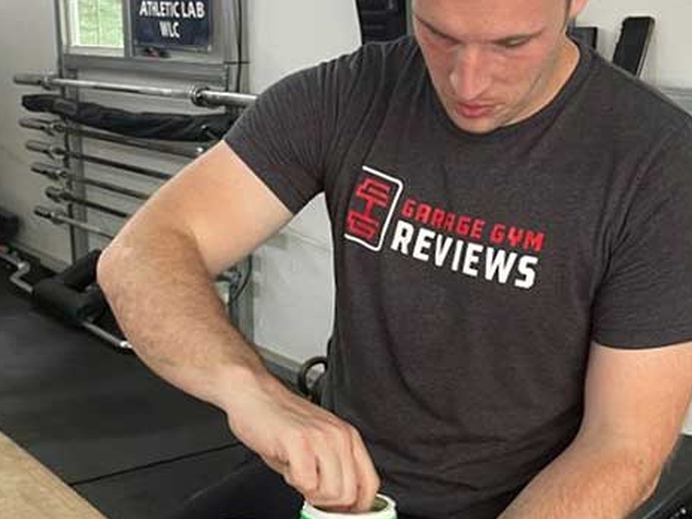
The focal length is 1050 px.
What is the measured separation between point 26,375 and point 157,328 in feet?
8.24

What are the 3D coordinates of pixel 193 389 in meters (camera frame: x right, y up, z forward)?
(-0.17, -0.14, 1.15)

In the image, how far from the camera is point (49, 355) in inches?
148

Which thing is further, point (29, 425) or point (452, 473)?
point (29, 425)

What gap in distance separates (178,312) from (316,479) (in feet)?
1.01

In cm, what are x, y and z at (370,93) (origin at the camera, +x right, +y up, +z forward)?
(3, 22, 137)

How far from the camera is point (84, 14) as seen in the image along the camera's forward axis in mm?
4508

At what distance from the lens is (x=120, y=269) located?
1.25 metres

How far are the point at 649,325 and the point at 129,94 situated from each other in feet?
10.8

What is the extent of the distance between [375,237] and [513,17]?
1.10 feet

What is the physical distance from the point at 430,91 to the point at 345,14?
1.77 m

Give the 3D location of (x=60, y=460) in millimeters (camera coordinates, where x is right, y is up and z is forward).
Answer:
(-781, -549, 2833)

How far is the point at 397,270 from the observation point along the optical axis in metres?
1.29

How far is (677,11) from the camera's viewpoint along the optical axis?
2.17m

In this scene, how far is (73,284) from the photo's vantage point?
3.90 meters

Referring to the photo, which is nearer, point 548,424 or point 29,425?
point 548,424

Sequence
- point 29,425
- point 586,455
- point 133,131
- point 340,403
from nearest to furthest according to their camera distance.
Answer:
point 586,455 → point 340,403 → point 29,425 → point 133,131

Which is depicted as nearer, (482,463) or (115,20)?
(482,463)

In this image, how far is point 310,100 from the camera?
1.38 m

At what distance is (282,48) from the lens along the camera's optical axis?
3.30 meters

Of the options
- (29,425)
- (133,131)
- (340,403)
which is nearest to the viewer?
(340,403)

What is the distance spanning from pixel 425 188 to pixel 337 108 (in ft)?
0.59

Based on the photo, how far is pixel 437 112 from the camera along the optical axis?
1.31m
